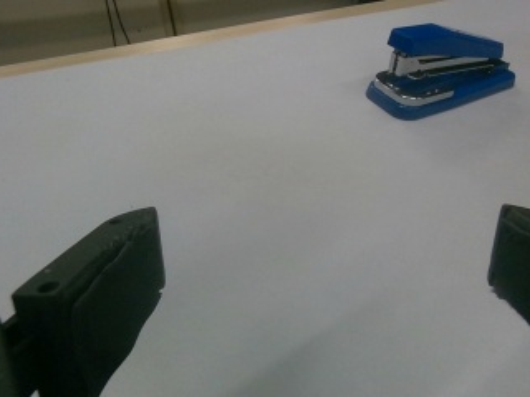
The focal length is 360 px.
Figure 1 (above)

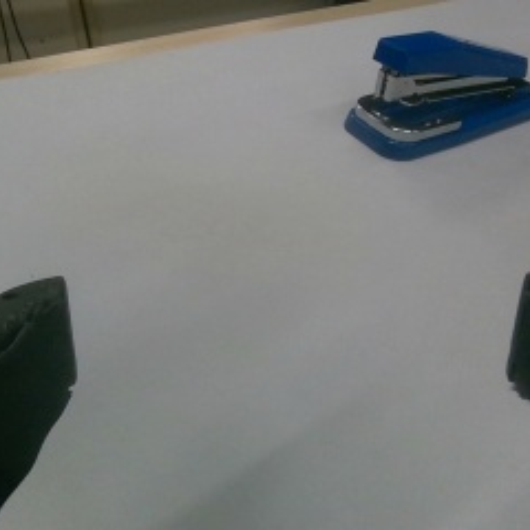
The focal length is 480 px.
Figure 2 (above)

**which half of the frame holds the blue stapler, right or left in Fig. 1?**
Right.

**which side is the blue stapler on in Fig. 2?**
Right.

